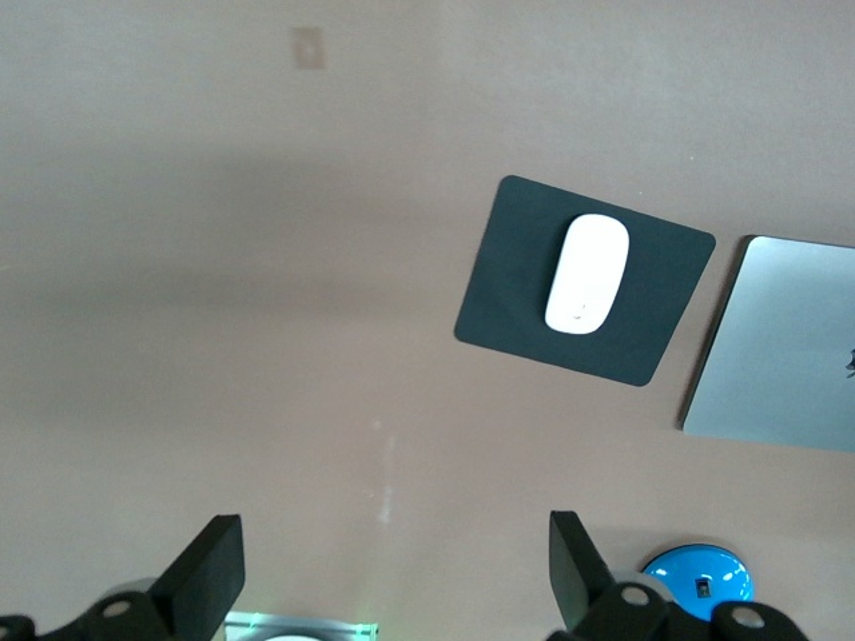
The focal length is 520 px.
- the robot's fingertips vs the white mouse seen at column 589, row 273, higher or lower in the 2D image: Lower
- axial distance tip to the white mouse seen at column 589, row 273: 30.5 cm
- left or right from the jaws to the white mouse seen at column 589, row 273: Right
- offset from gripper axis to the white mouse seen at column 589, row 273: Right by 15.0 cm and up by 8.3 cm
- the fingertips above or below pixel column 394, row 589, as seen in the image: Above
